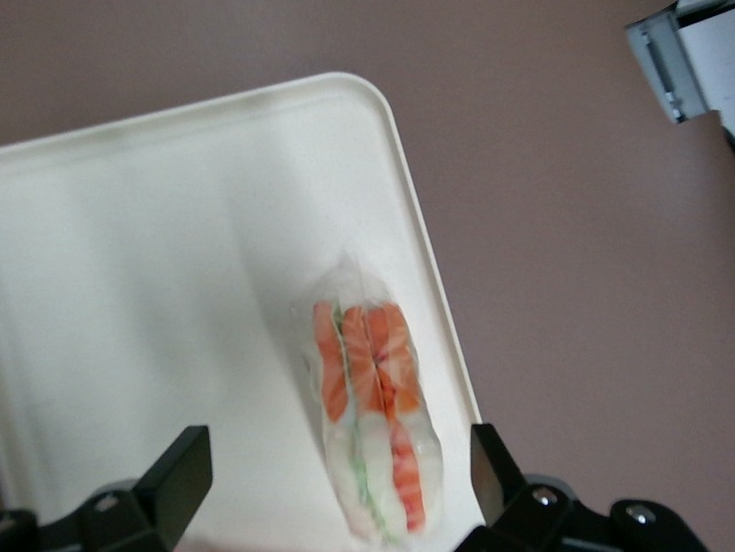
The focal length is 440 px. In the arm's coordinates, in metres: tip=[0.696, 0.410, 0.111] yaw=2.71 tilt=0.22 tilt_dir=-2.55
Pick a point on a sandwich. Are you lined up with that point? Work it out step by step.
Sandwich: pixel (370, 415)
Spot straight below the gripper: (339, 395)
Offset right in the image ≈ 0.014 m
Offset up in the image ≈ -0.010 m
Image right, in the arm's axes = (cos(yaw), sin(yaw)) = (cos(2.71), sin(2.71)) = (-0.908, 0.418)
Image up, in the arm's axes = (-sin(yaw), cos(yaw)) = (-0.418, -0.908)
Move = offset right * image right + offset up * image up = 0.014 * (-0.908, 0.418) + (-0.010) * (-0.418, -0.908) = (-0.009, 0.015) m
Target = tip + move = (0.696, 0.410) + (-0.009, 0.015) = (0.687, 0.425) m
Distance to move = sqrt((-0.009)^2 + 0.015^2) = 0.017 m
Lined up (within 0.02 m)? 0.017 < 0.02, so yes
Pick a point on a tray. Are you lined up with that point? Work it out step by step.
Tray: pixel (151, 265)
Spot straight below the gripper: (339, 395)
Offset right in the image ≈ -0.108 m
Offset up in the image ≈ 0.068 m
Image right, in the arm's axes = (cos(yaw), sin(yaw)) = (cos(2.71), sin(2.71)) = (-0.908, 0.418)
Image up, in the arm's axes = (-sin(yaw), cos(yaw)) = (-0.418, -0.908)
Move = offset right * image right + offset up * image up = -0.108 * (-0.908, 0.418) + 0.068 * (-0.418, -0.908) = (0.070, -0.107) m
Target = tip + move = (0.696, 0.410) + (0.070, -0.107) = (0.766, 0.303) m
Distance to move = sqrt(0.070^2 + (-0.107)^2) = 0.128 m
Lined up (within 0.02 m)? 0.128 >= 0.02, so no
